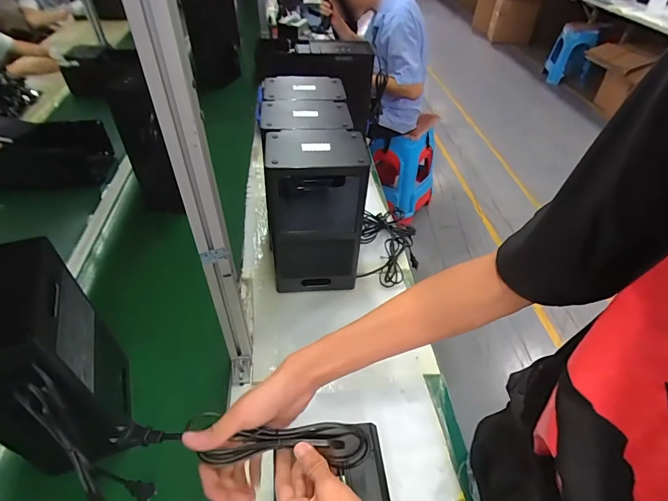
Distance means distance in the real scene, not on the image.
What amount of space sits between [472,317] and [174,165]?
0.395 metres

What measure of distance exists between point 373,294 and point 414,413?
0.296 metres

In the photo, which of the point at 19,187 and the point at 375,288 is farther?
the point at 19,187

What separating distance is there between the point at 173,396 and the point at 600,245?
3.698ft

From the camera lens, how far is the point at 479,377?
106.0 cm

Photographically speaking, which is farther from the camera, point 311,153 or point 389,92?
point 389,92

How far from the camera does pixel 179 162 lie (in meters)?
0.474

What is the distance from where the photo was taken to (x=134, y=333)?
1.063 m

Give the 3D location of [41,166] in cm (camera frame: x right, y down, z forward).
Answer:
(-94.1, -26.9, 123.3)

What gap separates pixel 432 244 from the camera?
2287 mm

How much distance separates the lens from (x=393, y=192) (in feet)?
7.206

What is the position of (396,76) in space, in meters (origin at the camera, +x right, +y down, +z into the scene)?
(0.260, -0.719, 1.583)

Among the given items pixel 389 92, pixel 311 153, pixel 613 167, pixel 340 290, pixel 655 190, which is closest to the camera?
pixel 655 190

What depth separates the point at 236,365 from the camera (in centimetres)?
77.8

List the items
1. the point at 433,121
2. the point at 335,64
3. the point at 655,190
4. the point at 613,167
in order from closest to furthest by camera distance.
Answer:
1. the point at 655,190
2. the point at 613,167
3. the point at 335,64
4. the point at 433,121

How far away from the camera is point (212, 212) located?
532 mm

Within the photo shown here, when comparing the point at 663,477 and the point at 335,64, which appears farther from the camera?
the point at 335,64

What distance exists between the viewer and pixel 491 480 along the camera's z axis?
0.448 meters

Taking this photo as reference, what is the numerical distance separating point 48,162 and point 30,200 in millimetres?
144

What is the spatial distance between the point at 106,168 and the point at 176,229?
0.467 m

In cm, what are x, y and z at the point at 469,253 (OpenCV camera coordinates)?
(83.3, 1.7, 234.8)

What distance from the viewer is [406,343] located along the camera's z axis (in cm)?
41.4

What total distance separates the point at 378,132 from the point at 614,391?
1.796 m
